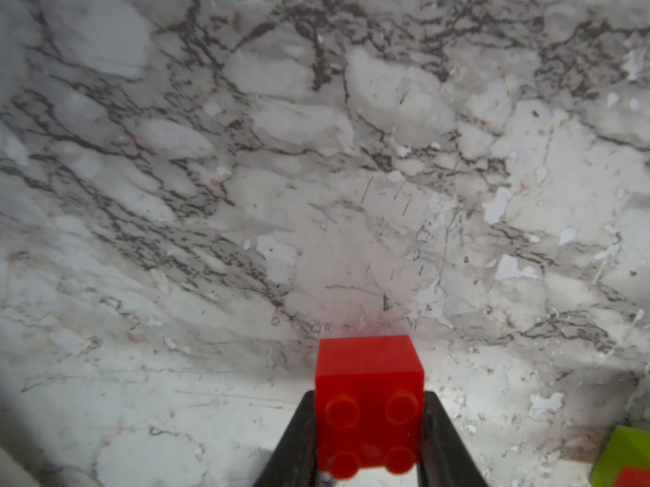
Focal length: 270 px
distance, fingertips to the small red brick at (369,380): 24 millimeters
